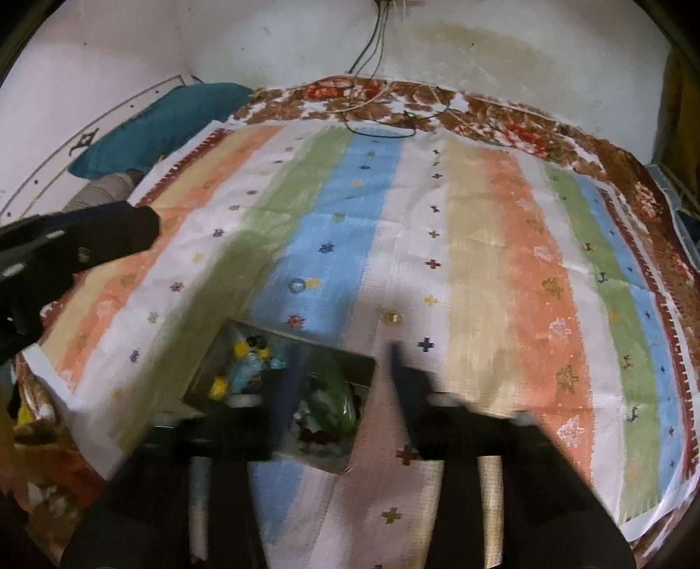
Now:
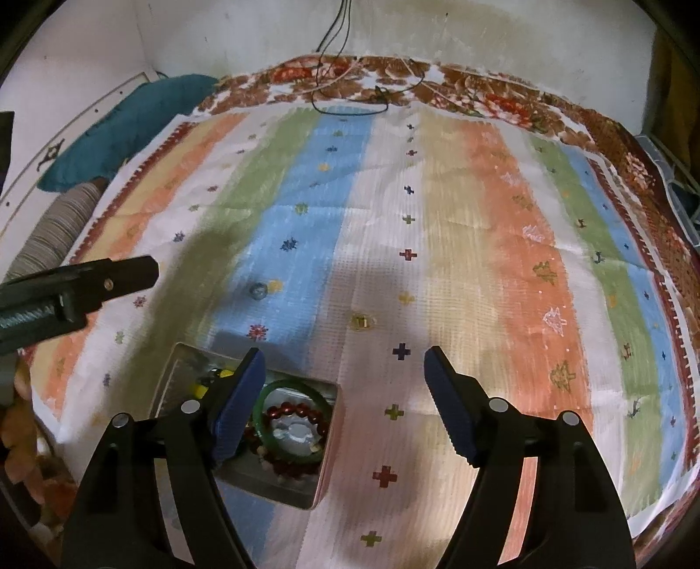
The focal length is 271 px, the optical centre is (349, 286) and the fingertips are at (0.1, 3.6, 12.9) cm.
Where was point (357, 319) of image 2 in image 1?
[388, 315]
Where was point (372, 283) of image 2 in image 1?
[402, 286]
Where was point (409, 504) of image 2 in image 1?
[429, 482]
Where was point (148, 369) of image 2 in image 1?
[183, 347]
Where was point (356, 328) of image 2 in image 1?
[387, 323]
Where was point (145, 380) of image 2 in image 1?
[179, 357]
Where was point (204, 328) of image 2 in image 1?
[243, 314]
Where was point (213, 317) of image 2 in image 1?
[252, 306]
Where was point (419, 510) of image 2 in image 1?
[437, 490]
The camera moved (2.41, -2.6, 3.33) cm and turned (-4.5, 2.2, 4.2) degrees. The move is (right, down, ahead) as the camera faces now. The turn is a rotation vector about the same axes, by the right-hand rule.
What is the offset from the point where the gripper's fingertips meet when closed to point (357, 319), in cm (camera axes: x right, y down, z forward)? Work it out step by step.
Same point in image 1: (388, 315)
Lens distortion: small
Corrected for the turn = (388, 315) rotated by (4.5, -2.2, -4.2) degrees = (378, 291)
Disparity in y = 291 - 319 = -28 px
Pixels from centre = 291 - 286 = 5 px
Depth = (focal length · move down - pixels from centre · move ahead) / disparity = (271 · (-2.6) - 5 · 3.33) / (-28) = (-704.6 - 16.65) / (-28) = -721.25 / (-28) = 25.8 cm
Right of the camera = (x - centre x) · depth / focal length = (357 - 349) · 25.8 / 271 = 0.8 cm
Down from the camera = (y - centre y) · depth / focal length = (319 - 286) · 25.8 / 271 = 3.1 cm
From the fingertips = (right, down, depth) - fingertips = (0.8, 3.1, 25.8) - (0.1, 3.6, 12.9) = (0.7, -0.5, 12.9) cm
Between the fingers? no
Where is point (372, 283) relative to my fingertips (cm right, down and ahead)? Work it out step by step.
Same point in image 1: (402, 286)
Lens distortion: small
Corrected for the turn = (402, 286) rotated by (4.5, -2.2, -4.2) degrees = (391, 261)
Disparity in y = 261 - 283 = -22 px
Pixels from centre = 261 - 286 = -25 px
Depth = (focal length · move down - pixels from centre · move ahead) / disparity = (271 · (-2.6) - (-25) · 3.33) / (-22) = (-704.6 - (-83.25)) / (-22) = -621.35 / (-22) = 28.2 cm
Right of the camera = (x - centre x) · depth / focal length = (372 - 349) · 28.2 / 271 = 2.4 cm
Down from the camera = (y - centre y) · depth / focal length = (283 - 286) · 28.2 / 271 = -0.3 cm
From the fingertips = (right, down, depth) - fingertips = (2.4, -0.3, 28.2) - (0.1, 3.6, 12.9) = (2.3, -3.9, 15.3) cm
Between the fingers? no
